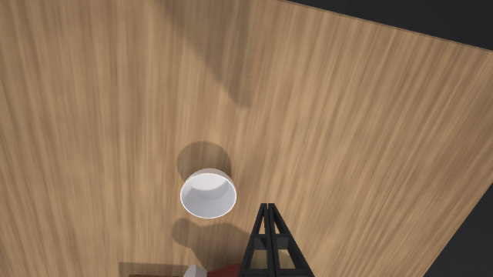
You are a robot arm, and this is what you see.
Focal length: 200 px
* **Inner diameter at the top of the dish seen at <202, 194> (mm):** 48 millimeters
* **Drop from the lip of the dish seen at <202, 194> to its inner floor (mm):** 18 millimeters
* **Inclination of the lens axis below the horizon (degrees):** 67°
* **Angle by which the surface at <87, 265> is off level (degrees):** 0°
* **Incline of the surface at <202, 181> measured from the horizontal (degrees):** 0°
